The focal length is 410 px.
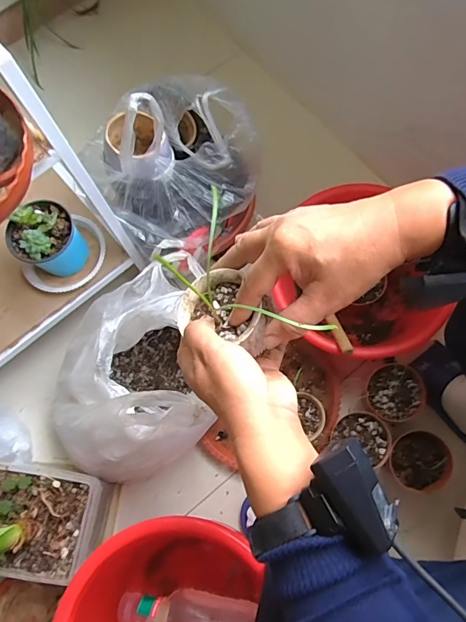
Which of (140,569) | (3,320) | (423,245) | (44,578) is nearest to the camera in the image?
(423,245)

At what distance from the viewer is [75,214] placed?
0.83 metres

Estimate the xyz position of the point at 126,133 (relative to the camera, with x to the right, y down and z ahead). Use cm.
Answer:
(-15.3, -25.3, 63.3)

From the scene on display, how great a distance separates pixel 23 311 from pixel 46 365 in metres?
0.14

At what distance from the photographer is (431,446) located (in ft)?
2.32

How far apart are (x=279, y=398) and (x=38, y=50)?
124.2 cm

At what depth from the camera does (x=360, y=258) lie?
1.001ft

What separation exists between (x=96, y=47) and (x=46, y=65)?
0.16m

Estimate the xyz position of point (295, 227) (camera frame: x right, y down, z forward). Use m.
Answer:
(0.048, -0.062, 0.318)

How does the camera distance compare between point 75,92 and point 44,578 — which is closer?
point 44,578

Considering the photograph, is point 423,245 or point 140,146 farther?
point 140,146

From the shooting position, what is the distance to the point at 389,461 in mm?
699

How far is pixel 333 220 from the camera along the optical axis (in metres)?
0.32

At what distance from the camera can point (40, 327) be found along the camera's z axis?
2.655 feet

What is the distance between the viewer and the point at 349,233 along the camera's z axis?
30.7 cm

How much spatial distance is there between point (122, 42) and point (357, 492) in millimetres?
1414

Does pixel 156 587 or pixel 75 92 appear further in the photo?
pixel 75 92

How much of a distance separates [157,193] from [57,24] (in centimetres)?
78.9

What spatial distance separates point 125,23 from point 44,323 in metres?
0.95

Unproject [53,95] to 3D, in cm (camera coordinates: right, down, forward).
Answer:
(-49.7, -59.2, 123.6)

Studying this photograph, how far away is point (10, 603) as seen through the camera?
77.7 cm

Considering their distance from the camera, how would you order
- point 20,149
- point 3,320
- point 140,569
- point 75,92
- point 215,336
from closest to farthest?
1. point 215,336
2. point 20,149
3. point 140,569
4. point 3,320
5. point 75,92

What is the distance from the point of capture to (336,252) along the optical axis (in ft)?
1.00
